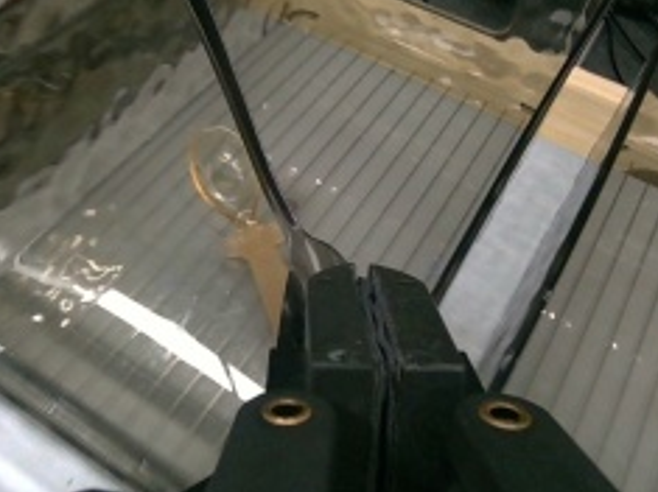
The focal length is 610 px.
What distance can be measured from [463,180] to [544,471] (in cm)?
23.1

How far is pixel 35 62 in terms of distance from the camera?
0.715 ft

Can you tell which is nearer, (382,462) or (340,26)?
(382,462)

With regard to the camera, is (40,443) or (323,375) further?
(40,443)

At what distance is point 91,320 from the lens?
0.730 ft

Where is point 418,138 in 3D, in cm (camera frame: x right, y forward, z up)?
(4.2, 29.6, 5.1)

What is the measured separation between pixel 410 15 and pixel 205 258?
16.7 centimetres

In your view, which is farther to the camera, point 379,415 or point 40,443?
point 40,443

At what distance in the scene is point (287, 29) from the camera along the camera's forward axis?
336 mm

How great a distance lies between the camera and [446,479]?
0.248ft

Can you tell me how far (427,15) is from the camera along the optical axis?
1.013 ft

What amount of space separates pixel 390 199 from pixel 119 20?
13.5 cm

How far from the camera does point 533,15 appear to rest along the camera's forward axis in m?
0.28

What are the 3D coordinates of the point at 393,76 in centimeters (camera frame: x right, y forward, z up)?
(3.3, 32.1, 8.8)

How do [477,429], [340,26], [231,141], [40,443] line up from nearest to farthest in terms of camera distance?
1. [477,429]
2. [40,443]
3. [231,141]
4. [340,26]

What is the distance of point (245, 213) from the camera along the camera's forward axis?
0.26 m

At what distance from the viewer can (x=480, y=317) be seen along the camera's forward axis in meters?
0.24

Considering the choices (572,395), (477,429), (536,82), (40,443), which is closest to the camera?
(477,429)

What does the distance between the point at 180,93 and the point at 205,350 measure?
13.4 cm

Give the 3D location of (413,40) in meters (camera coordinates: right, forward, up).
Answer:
(0.043, 0.318, 0.105)

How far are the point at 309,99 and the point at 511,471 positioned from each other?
0.860ft

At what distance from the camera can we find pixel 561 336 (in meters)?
0.24

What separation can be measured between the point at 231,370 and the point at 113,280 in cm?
6.0
